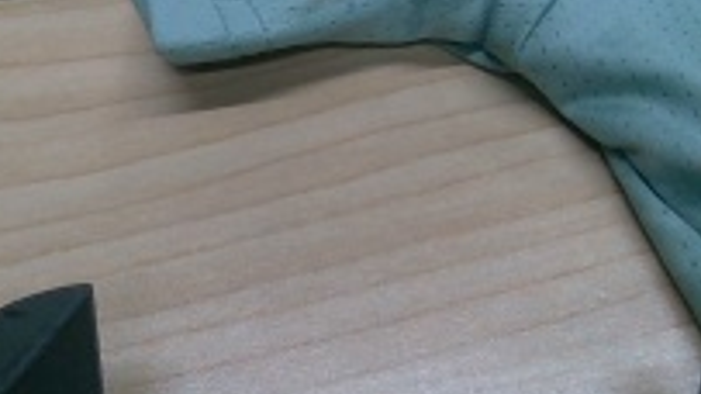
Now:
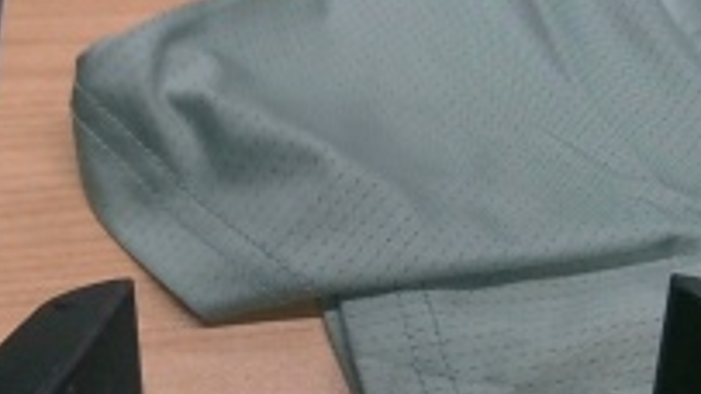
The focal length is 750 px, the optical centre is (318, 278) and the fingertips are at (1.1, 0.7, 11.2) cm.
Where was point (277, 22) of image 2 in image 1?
out of view
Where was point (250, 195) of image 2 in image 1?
out of view
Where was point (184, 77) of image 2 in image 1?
out of view
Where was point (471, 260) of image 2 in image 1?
out of view
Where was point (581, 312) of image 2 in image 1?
out of view
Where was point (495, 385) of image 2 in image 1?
out of view
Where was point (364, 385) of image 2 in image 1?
[150, 8]
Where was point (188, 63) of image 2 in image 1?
out of view
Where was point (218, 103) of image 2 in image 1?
out of view
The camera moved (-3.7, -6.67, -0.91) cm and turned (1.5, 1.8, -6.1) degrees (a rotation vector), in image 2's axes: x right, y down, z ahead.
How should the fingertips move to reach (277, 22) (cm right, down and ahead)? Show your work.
In image 1: out of view, so can't triangulate
Depth ≈ 18.8 cm
Right of the camera = (x - centre x) × depth / focal length = (277 - 318) × 18.8 / 750 = -1.0 cm
Down from the camera = (y - centre y) × depth / focal length = (22 - 278) × 18.8 / 750 = -6.4 cm
From the fingertips = (right, down, depth) - fingertips = (-1.0, -6.4, 18.8) - (1.1, 0.7, 11.2) = (-2.1, -7.1, 7.6) cm
Between the fingers? no
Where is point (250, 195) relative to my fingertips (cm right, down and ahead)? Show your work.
In image 1: out of view, so can't triangulate
Depth ≈ 15.7 cm
Right of the camera = (x - centre x) × depth / focal length = (250 - 318) × 15.7 / 750 = -1.4 cm
Down from the camera = (y - centre y) × depth / focal length = (195 - 278) × 15.7 / 750 = -1.7 cm
From the fingertips = (right, down, depth) - fingertips = (-1.4, -1.7, 15.7) - (1.1, 0.7, 11.2) = (-2.5, -2.4, 4.5) cm
Between the fingers? no
